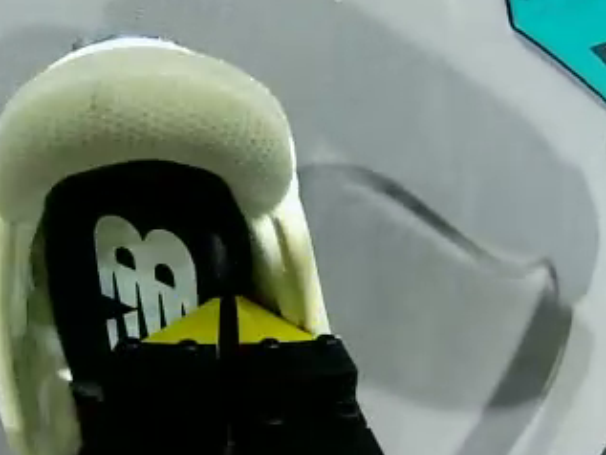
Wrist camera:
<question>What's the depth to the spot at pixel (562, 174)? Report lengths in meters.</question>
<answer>Around 0.313 m.</answer>
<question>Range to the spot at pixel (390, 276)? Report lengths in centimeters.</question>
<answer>Approximately 21.4 cm.</answer>
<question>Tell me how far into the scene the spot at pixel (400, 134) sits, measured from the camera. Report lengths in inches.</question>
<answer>Its depth is about 8.3 in.</answer>
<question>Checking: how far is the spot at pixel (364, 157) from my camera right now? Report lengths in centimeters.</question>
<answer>Maybe 20.1 cm.</answer>
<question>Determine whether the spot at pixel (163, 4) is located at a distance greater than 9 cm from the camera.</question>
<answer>yep</answer>
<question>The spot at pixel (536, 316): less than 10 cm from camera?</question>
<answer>nope</answer>
